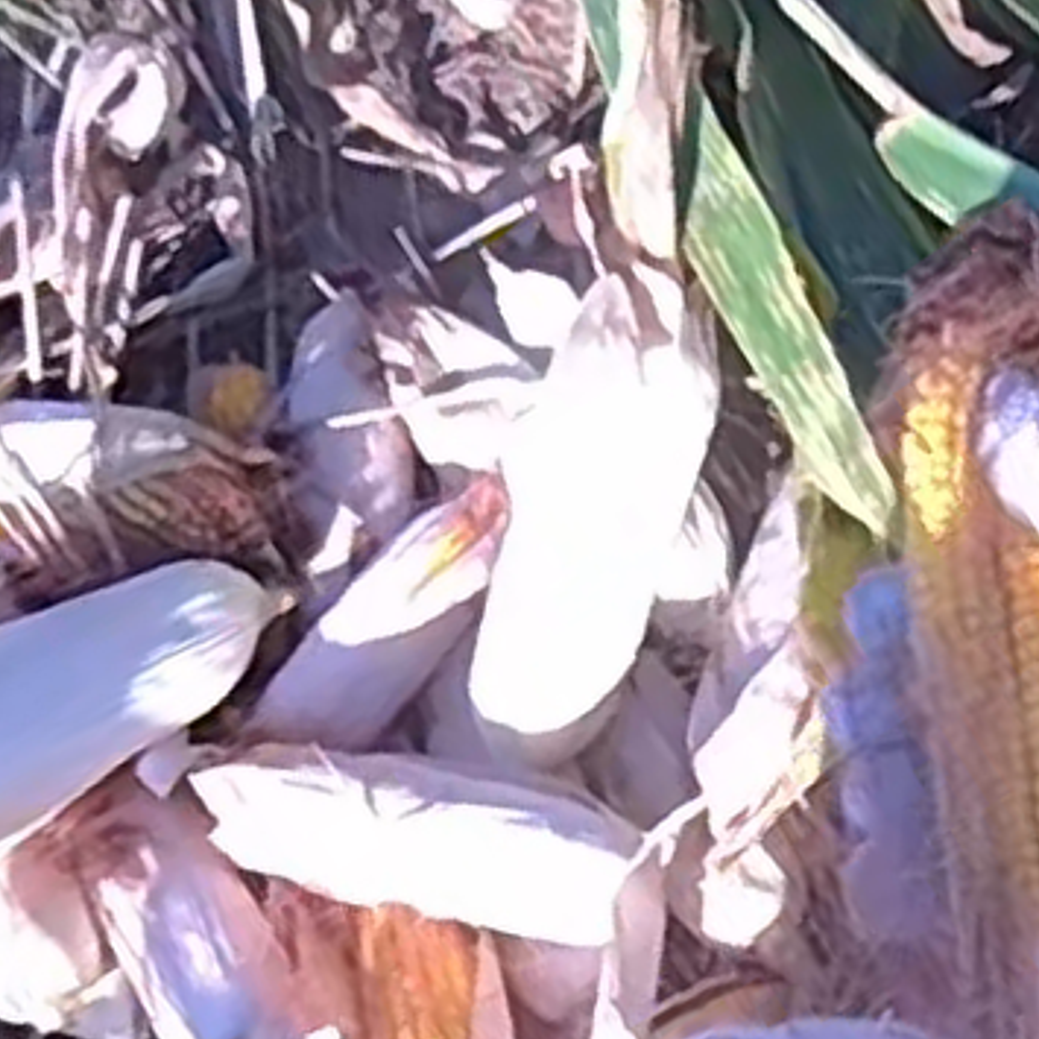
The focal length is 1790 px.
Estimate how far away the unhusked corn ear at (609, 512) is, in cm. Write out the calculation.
Edges: (667, 271), (506, 749)
Real span: about 22.7 cm
Span in the image = sqrt((667 - 506)^2 + (749 - 271)^2) = 504 px
Depth = focal length * real span / span in the image = 1790 * 22.7 / 504 = 80.6 cm
